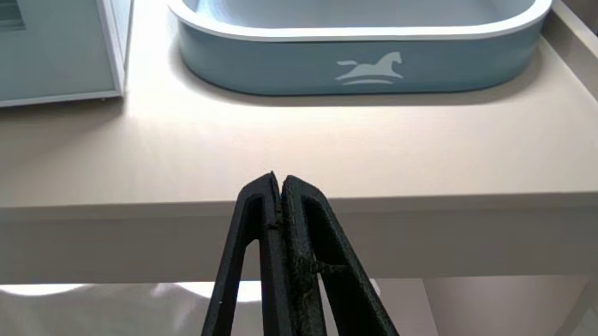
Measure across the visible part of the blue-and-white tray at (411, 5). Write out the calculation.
Physical size ≈ 32.4 cm
Edges: (170, 5), (552, 5)
Apparent size = 552 − 170 = 382 px
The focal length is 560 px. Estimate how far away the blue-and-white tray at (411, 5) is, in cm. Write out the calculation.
Depth = focal length × physical size ÷ apparent size = 560 × 32.4 ÷ 382 = 47.5 cm
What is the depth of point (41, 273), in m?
0.458
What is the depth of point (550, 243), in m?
0.432
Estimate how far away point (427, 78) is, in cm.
46.7
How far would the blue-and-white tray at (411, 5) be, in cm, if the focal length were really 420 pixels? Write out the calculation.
Depth = focal length × physical size ÷ apparent size = 420 × 32.4 ÷ 382 = 35.6 cm
